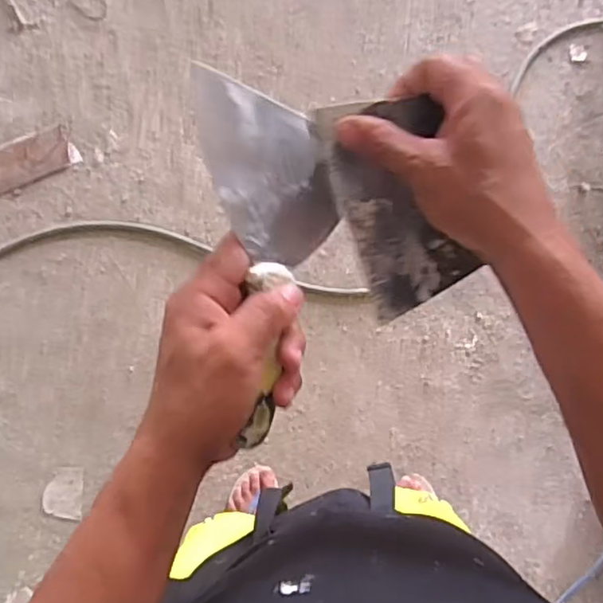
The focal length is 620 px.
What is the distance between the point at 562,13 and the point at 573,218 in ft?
1.699

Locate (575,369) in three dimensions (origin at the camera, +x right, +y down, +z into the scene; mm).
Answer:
(155, 39, 337)

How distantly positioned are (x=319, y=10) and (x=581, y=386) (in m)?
1.512

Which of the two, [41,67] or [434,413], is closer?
[434,413]

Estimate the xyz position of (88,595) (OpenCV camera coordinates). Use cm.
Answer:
(-11.6, 16.2, 32.7)

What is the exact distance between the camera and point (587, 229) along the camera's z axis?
1511mm

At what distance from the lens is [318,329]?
1446 mm

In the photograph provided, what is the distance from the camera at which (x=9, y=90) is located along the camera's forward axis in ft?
5.289

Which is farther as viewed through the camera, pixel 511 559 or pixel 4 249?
pixel 4 249

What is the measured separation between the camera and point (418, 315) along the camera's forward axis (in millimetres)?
1455

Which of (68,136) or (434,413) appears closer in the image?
(434,413)

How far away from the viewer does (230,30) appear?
163.1 cm

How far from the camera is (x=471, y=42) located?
1602 mm

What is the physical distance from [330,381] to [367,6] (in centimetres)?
95.0

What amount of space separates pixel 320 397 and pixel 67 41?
1.083 metres

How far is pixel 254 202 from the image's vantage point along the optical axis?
1.191 ft

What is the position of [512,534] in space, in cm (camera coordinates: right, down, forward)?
(49.7, 55.0, 136.7)

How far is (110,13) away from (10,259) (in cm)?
66.5

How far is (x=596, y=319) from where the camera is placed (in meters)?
0.322

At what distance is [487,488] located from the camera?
4.522ft

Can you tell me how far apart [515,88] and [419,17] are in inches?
11.77
